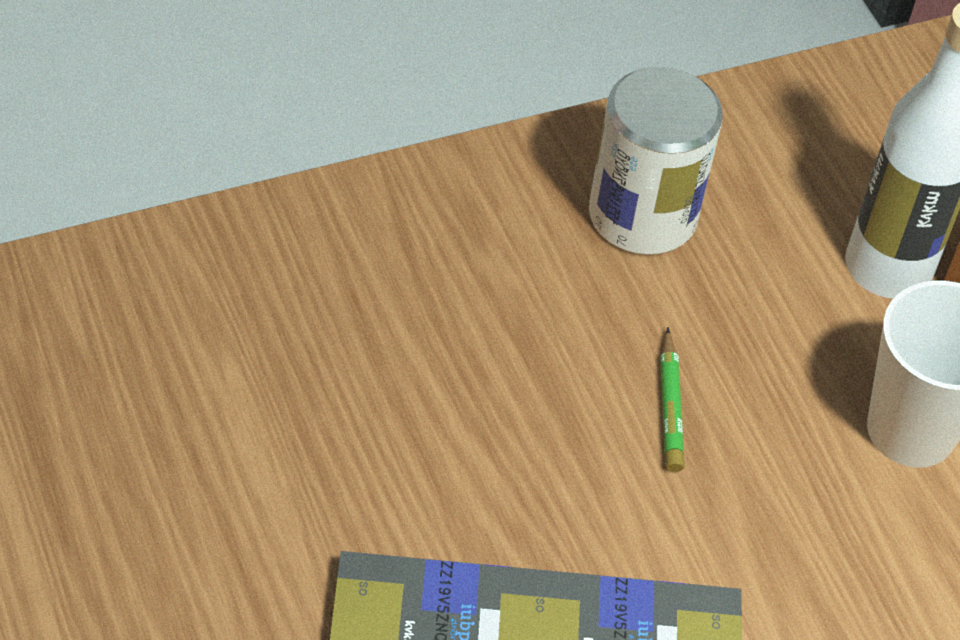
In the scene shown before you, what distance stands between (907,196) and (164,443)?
19.17 inches

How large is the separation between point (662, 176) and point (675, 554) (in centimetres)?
24.3

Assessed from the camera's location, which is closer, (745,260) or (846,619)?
(846,619)

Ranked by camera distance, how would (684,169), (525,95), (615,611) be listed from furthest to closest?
(525,95), (684,169), (615,611)

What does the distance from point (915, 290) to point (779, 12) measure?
1601mm

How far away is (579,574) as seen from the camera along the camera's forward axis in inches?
50.69

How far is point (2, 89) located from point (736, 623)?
165.9 centimetres

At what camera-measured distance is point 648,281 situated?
1442mm

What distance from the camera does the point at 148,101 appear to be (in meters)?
2.69

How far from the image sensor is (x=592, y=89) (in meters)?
2.76

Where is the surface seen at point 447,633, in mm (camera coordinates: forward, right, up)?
(1257, -19, -180)

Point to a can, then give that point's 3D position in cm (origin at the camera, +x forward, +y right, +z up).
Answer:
(654, 159), at (137.5, 11.0, 10.1)

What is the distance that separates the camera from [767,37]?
2.84 metres

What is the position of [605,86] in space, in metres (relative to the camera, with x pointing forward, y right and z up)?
(2.769, 0.159, 0.296)

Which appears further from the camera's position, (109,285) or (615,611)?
(109,285)

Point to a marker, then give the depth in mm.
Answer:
(671,406), 1368 mm

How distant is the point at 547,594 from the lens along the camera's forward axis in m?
1.28

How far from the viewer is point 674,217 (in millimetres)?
1423

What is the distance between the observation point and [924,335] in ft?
4.46
